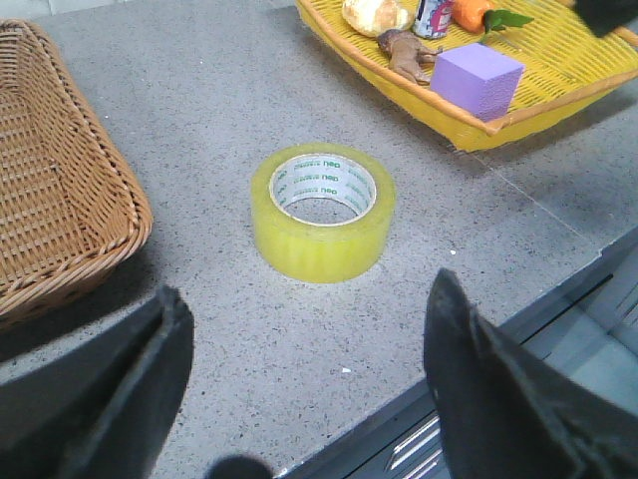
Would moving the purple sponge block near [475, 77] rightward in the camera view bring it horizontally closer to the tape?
No.
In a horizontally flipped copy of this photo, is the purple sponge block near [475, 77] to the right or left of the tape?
Left.
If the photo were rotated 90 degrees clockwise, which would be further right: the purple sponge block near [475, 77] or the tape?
The purple sponge block.
